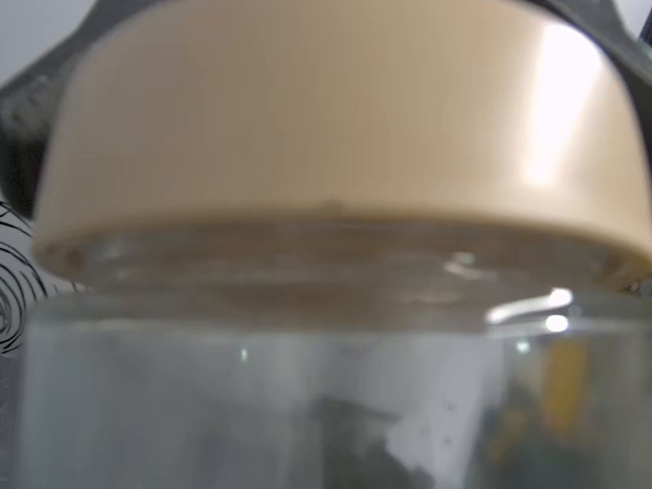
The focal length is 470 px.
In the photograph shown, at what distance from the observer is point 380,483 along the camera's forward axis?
0.049 metres

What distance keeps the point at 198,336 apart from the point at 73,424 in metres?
0.021

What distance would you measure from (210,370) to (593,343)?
0.157 feet

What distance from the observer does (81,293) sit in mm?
58

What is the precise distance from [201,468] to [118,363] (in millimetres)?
14

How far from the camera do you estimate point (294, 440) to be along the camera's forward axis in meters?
0.048

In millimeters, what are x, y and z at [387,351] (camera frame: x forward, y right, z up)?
(49, 7, -11)

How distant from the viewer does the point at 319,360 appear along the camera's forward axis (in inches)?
1.91

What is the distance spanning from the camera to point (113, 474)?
5.3 cm

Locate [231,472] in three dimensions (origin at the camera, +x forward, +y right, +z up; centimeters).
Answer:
(4.9, -1.0, -2.3)

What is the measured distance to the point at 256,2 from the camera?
0.051 metres

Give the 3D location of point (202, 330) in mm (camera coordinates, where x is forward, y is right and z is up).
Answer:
(49, -13, -9)

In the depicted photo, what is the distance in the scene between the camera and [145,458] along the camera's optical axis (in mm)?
52

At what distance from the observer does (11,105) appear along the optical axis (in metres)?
0.068

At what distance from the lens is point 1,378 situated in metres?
0.601
